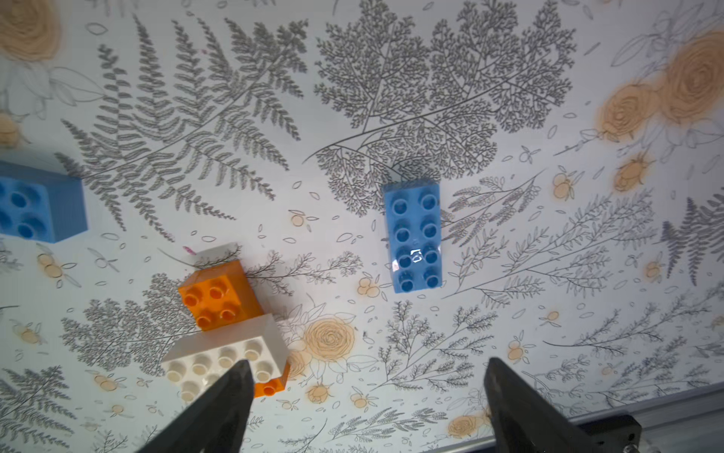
Turned upside down, would this picture show the orange brick at x=217, y=295 on the gripper's left?
[A] yes [B] no
-> [B]
When the blue studded plastic brick at x=411, y=199 is spotted after the orange brick at x=217, y=295 during a straight side-to-side glance across the photo, toward which side, left or right, is the glance moving?
[A] left [B] right
-> [B]
